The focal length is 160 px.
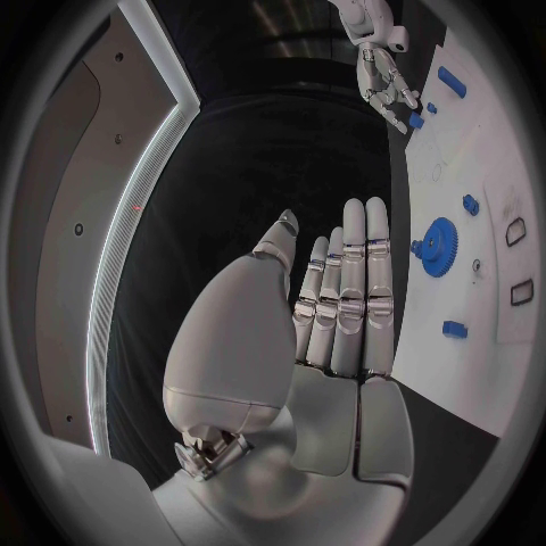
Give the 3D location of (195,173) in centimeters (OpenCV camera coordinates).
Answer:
(-52.3, -52.8, 84.9)

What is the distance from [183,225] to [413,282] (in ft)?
3.122

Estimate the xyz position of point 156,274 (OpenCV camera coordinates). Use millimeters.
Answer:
(-682, 2, 733)

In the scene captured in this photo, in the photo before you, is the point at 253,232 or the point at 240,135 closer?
the point at 253,232

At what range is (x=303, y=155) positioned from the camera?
0.687 metres

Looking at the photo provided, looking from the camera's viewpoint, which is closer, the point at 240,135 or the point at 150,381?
the point at 150,381

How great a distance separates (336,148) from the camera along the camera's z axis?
651 mm

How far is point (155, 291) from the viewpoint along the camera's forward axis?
71.1cm

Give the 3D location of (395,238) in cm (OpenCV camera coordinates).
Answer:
(24.2, -5.8, 25.2)

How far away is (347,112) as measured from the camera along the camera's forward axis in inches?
27.37

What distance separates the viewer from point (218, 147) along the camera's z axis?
85.7 centimetres

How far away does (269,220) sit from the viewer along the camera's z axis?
64.9 centimetres

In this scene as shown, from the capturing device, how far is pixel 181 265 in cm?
70.1

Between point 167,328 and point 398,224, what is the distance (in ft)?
3.054

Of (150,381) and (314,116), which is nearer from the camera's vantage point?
(150,381)

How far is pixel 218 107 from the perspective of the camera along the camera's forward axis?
104.7 cm

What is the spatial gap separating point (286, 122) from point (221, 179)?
0.492 m

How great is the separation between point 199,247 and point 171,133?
3.622 feet

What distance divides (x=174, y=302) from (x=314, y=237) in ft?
2.284

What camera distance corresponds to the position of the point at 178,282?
68.5 centimetres

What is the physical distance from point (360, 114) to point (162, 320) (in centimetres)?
149.2
